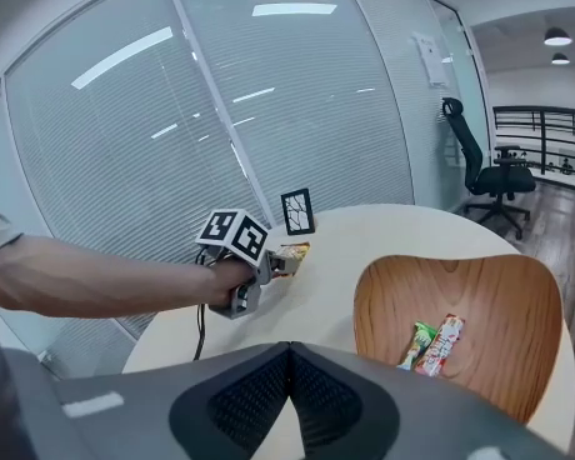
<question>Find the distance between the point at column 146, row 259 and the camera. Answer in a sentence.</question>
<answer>The camera sees the point at column 146, row 259 at a depth of 820 mm.</answer>
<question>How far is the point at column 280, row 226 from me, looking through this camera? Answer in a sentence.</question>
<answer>The depth of the point at column 280, row 226 is 825 mm.</answer>
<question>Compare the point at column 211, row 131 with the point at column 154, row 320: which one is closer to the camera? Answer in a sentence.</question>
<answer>The point at column 211, row 131 and the point at column 154, row 320 differ in depth, and the closer of them is the point at column 154, row 320.</answer>
